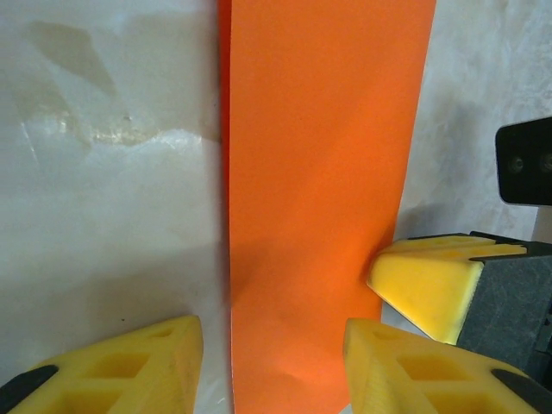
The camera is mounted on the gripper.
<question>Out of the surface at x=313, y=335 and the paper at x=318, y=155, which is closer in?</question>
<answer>The paper at x=318, y=155</answer>
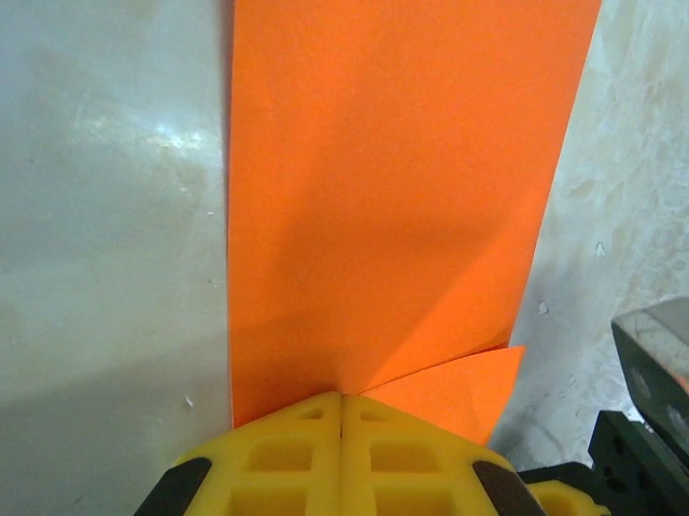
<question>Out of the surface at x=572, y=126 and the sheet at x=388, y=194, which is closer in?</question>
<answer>The sheet at x=388, y=194</answer>
